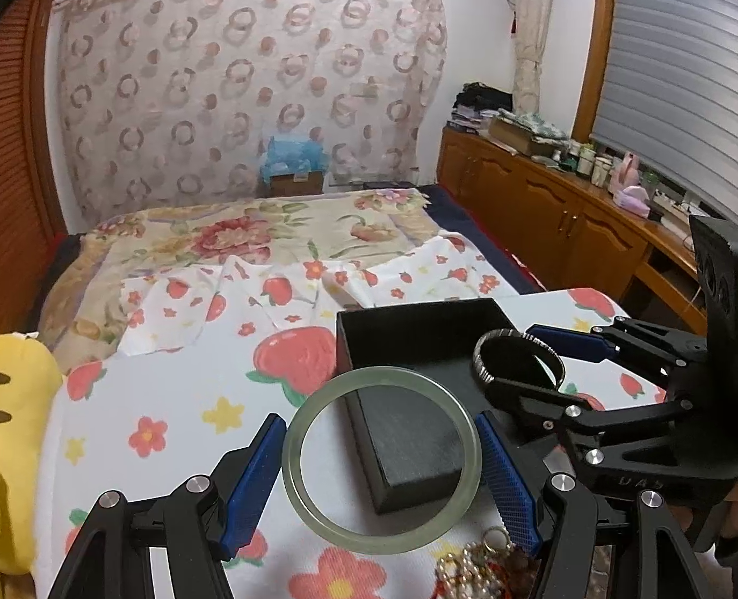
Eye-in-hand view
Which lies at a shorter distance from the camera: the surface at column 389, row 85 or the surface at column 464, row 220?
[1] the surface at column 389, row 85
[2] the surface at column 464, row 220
2
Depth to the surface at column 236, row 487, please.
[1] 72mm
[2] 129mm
1
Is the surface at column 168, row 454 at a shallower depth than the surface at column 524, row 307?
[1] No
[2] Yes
2
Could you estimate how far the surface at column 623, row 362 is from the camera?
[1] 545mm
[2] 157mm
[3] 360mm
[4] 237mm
2
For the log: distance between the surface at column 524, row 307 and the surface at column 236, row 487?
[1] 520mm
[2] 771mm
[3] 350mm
3
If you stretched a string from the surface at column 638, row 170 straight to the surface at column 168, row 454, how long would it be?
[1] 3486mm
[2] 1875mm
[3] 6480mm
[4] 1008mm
2
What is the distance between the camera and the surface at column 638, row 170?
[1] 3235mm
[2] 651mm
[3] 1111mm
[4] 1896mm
3
